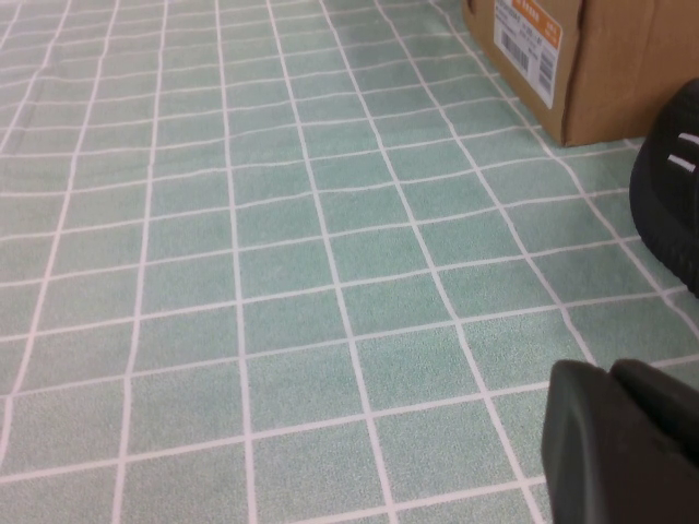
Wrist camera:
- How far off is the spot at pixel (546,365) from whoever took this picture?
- 27.8 centimetres
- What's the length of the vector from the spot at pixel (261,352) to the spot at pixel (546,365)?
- 12.3 centimetres
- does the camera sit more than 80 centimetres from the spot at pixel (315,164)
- nope
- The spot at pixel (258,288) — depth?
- 32.7 centimetres
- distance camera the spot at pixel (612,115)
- 39.1 centimetres
